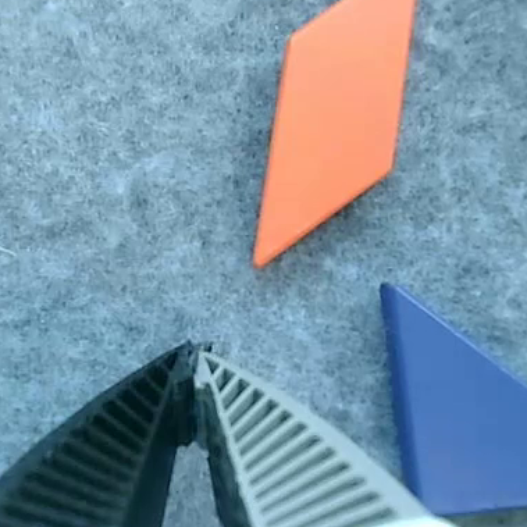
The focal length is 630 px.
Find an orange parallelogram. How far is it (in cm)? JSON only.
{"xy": [337, 116], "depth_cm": 12.6}
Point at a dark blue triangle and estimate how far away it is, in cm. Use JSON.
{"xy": [485, 442], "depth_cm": 12.0}
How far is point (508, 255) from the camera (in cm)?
13.2
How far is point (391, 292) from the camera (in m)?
0.13
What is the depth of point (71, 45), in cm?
13.7
